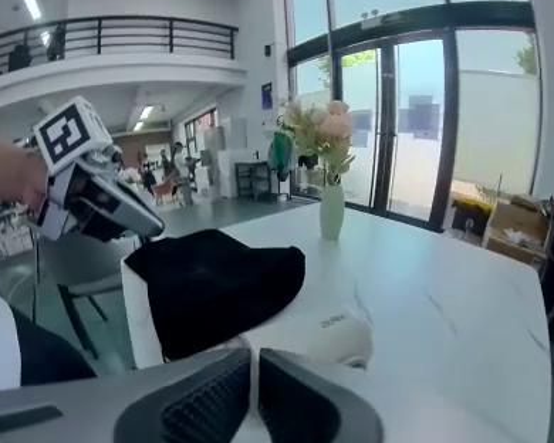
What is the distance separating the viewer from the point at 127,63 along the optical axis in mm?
2507

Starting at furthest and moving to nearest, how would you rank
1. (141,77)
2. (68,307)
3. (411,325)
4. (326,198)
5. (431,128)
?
(141,77), (431,128), (68,307), (326,198), (411,325)

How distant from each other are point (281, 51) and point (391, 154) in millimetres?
2563

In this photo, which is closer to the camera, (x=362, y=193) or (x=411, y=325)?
(x=411, y=325)

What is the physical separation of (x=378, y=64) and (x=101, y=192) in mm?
3411

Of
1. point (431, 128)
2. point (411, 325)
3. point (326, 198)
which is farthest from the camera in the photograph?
point (431, 128)

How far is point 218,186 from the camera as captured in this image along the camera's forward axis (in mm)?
4815

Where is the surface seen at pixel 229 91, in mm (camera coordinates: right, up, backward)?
(-1018, 2948, -4434)

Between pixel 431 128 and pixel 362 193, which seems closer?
pixel 431 128

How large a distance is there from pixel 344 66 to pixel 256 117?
1824 millimetres

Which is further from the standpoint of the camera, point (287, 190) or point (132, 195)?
point (287, 190)

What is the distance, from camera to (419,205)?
2.550m

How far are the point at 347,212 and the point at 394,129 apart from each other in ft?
8.234

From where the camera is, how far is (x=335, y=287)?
32.9cm

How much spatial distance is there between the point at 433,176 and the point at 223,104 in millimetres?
4487

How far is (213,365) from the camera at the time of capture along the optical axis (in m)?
0.078

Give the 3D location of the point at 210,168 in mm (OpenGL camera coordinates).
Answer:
(-1492, 1237, -4735)

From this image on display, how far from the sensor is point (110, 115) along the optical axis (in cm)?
397.7

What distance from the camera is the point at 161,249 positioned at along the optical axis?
1.254ft

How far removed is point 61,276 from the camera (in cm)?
64.6

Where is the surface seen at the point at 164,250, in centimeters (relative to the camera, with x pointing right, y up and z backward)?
(-21.7, -5.4, -37.8)

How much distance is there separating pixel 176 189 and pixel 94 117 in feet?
16.488

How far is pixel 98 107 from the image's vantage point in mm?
3476
